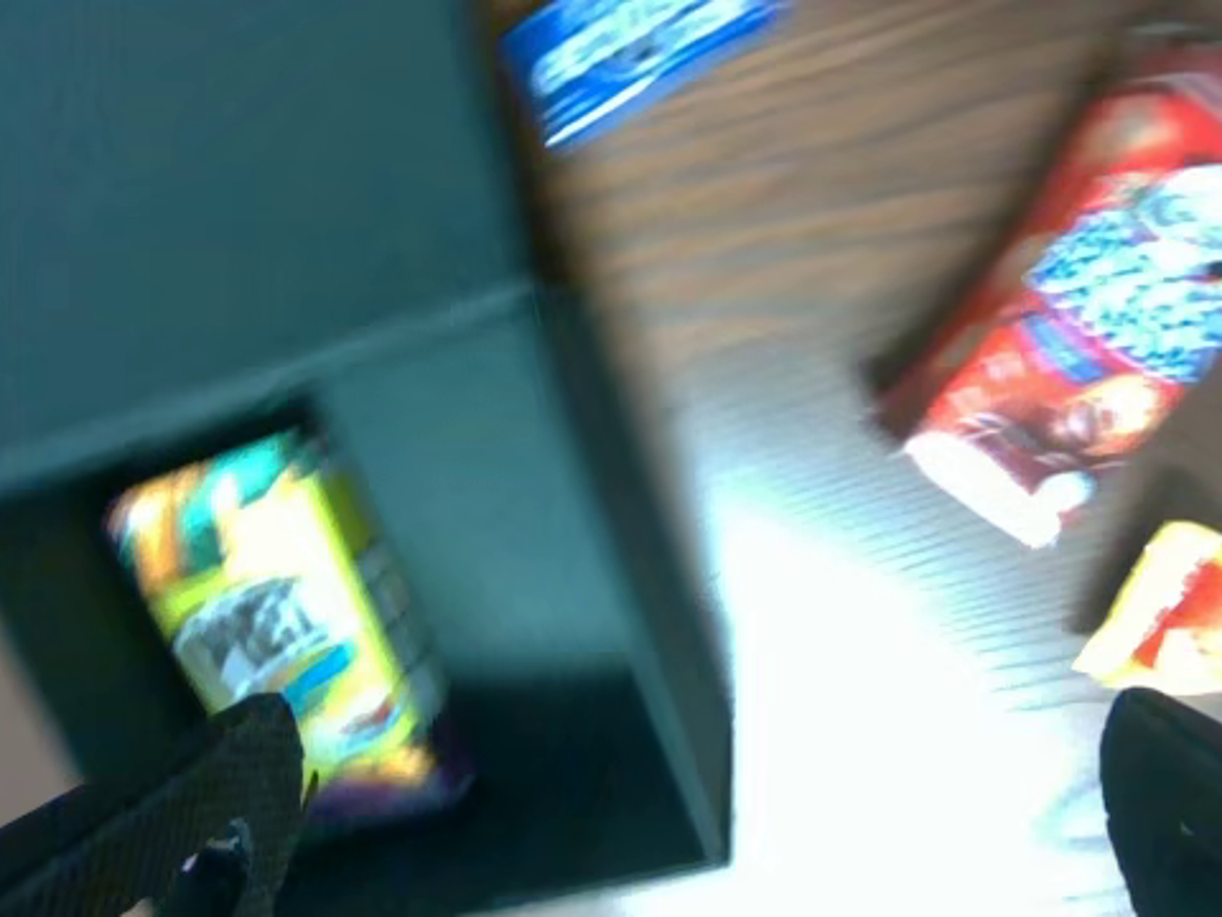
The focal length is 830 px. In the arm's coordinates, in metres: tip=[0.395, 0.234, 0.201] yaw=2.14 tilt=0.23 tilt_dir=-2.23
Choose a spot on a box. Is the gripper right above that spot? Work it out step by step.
Box: at (217, 245)
Spot straight below the gripper: (736, 431)
Gap right in the image ≈ -0.151 m
Gap up in the image ≈ 0.063 m
Image right, in the arm's axes = (cos(yaw), sin(yaw)) = (cos(2.14), sin(2.14)) = (-0.539, 0.842)
Image up, in the arm's axes = (-sin(yaw), cos(yaw)) = (-0.842, -0.539)
Move = gap right × image right + gap up × image up = -0.151 × (-0.539, 0.842) + 0.063 × (-0.842, -0.539) = (0.028, -0.161) m
New position = tip + move = (0.395, 0.234) + (0.028, -0.161) = (0.423, 0.073) m
Length of the move = √(0.028² + (-0.161)²) = 0.163 m
Lined up (within 0.02 m)? 0.163 ≥ 0.02, so no
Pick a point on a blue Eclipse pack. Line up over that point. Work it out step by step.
Blue Eclipse pack: at (602, 54)
Spot straight below the gripper: (736, 431)
Gap right in the image ≈ -0.043 m
Gap up in the image ≈ 0.122 m
Image right, in the arm's axes = (cos(yaw), sin(yaw)) = (cos(2.14), sin(2.14)) = (-0.539, 0.842)
Image up, in the arm's axes = (-sin(yaw), cos(yaw)) = (-0.842, -0.539)
Move = gap right × image right + gap up × image up = -0.043 × (-0.539, 0.842) + 0.122 × (-0.842, -0.539) = (-0.080, -0.102) m
New position = tip + move = (0.395, 0.234) + (-0.080, -0.102) = (0.315, 0.132) m
Length of the move = √((-0.080)² + (-0.102)²) = 0.130 m
Already lined up (within 0.02 m)? 0.130 ≥ 0.02, so no
